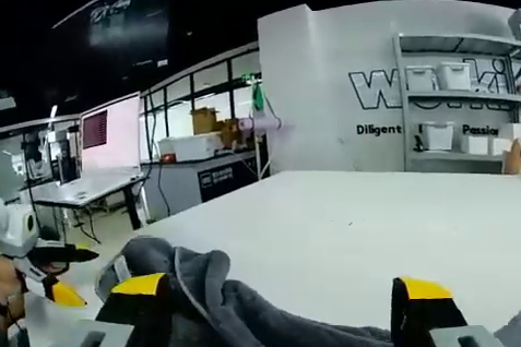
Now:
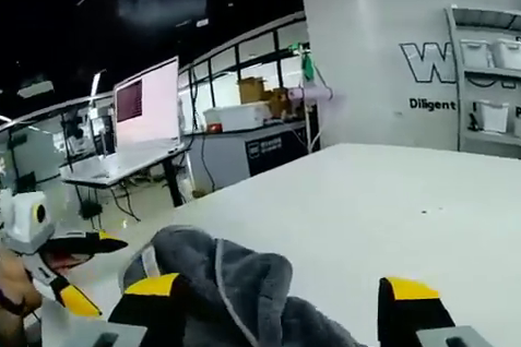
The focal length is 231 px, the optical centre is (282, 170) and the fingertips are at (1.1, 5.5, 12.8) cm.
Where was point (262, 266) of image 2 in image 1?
[204, 262]
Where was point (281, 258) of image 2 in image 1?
[221, 254]
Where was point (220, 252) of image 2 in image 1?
[178, 256]
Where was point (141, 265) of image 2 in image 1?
[114, 272]
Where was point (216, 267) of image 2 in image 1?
[176, 267]
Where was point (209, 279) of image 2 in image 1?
[172, 275]
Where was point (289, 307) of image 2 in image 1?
[228, 291]
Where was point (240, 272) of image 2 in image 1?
[193, 266]
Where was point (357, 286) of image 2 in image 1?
[303, 282]
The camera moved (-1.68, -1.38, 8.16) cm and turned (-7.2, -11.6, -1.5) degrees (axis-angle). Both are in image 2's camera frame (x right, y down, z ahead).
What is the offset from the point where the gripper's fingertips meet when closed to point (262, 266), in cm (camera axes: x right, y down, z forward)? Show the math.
In image 1: (204, 262)
Lens distortion: large, but it mostly cancels out here
With the camera's turn undone = (204, 262) rotated by (7.2, 11.6, 1.5) degrees = (254, 225)
Disparity in y = 225 - 266 = -41 px
Pixels from centre = 225 - 170 = 55 px
Depth = (focal length * move down - pixels from centre * move ahead) / disparity = (231 * (-1.38) - 55 * 8.16) / (-41) = (-318.78 - 448.8) / (-41) = -767.58 / (-41) = 18.7 cm
Right of the camera ≈ -1.7 cm
Down from the camera ≈ 8.3 cm
Offset = (right, down, depth) - fingertips = (-1.7, 8.3, 18.7) - (1.1, 5.5, 12.8) = (-2.8, 2.8, 5.9) cm
Between the fingers? no
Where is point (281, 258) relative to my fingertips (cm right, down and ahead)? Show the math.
In image 1: (221, 254)
Lens distortion: small
With the camera's turn undone = (221, 254) rotated by (7.2, 11.6, 1.5) degrees = (269, 219)
Disparity in y = 219 - 258 = -39 px
Pixels from centre = 219 - 170 = 49 px
Depth = (focal length * move down - pixels from centre * move ahead) / disparity = (231 * (-1.38) - 49 * 8.16) / (-39) = (-318.78 - 399.84) / (-39) = -718.62 / (-39) = 18.4 cm
Right of the camera ≈ 0.0 cm
Down from the camera ≈ 7.3 cm
Offset = (right, down, depth) - fingertips = (0.0, 7.3, 18.4) - (1.1, 5.5, 12.8) = (-1.1, 1.8, 5.6) cm
Between the fingers? no
